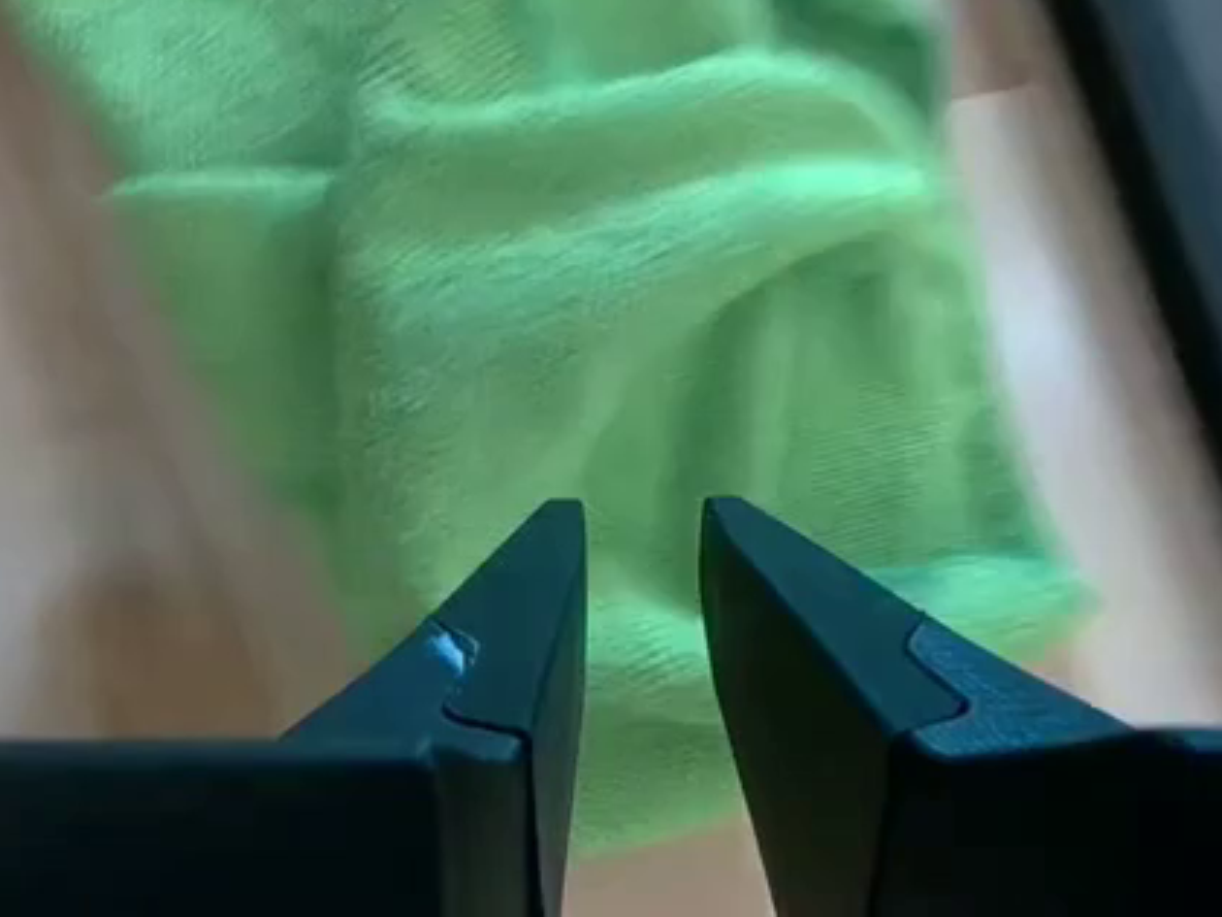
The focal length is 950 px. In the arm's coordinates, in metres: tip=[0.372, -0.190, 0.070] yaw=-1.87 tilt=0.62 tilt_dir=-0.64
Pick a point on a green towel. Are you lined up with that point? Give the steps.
Green towel: at (516, 114)
Where the gripper would land if it went straight down: (540, 572)
Error right in the image ≈ -0.013 m
Error up in the image ≈ 0.071 m
Image right, in the arm's axes = (cos(yaw), sin(yaw)) = (cos(-1.87), sin(-1.87)) = (-0.295, -0.956)
Image up, in the arm's axes = (-sin(yaw), cos(yaw)) = (0.956, -0.295)
Move = error right × image right + error up × image up = -0.013 × (-0.295, -0.956) + 0.071 × (0.956, -0.295) = (0.072, -0.009) m
New position = tip + move = (0.372, -0.190) + (0.072, -0.009) = (0.444, -0.199) m
Length of the move = √(0.072² + (-0.009)²) = 0.073 m
Lined up (within 0.02 m)? 0.073 ≥ 0.02, so no
